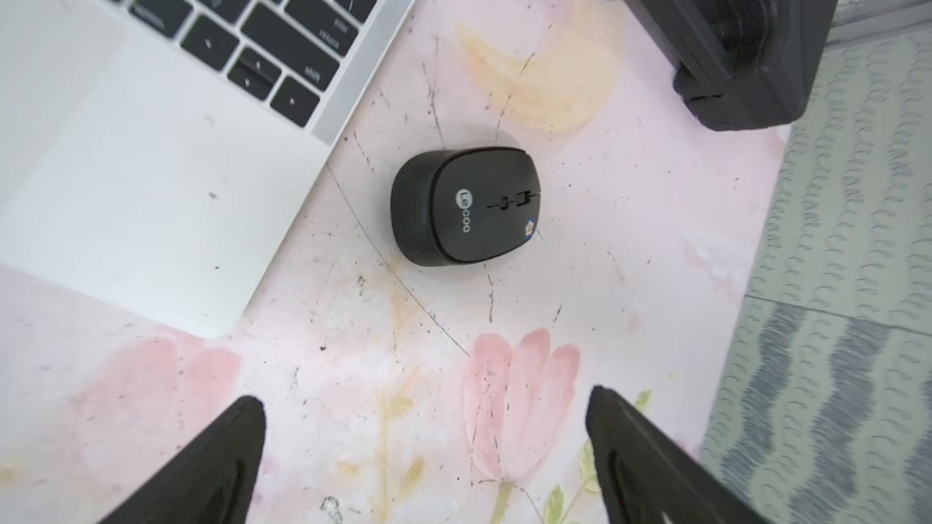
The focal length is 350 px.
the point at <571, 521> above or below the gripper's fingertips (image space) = below
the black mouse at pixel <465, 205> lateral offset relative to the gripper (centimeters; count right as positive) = 2.0
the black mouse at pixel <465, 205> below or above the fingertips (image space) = above
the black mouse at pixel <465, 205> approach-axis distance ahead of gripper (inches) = 4.0
